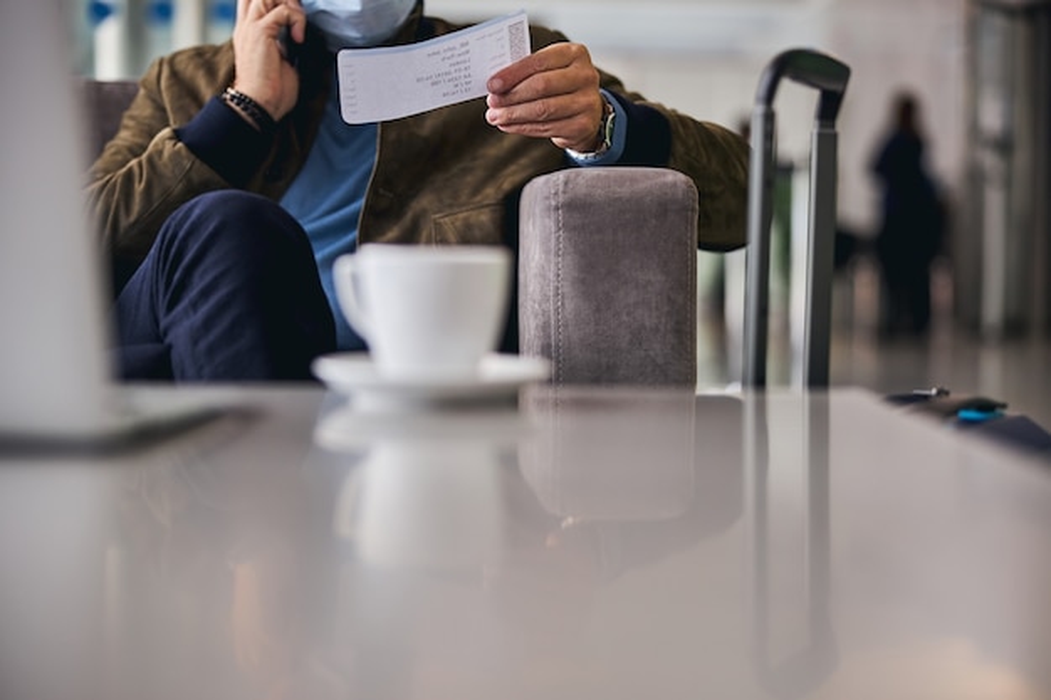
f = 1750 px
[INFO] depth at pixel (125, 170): 163 cm
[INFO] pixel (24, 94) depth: 101 cm
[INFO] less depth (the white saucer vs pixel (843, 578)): pixel (843, 578)
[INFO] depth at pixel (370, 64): 166 cm
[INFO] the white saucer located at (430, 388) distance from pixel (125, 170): 63 cm
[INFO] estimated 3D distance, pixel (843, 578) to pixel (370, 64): 89 cm
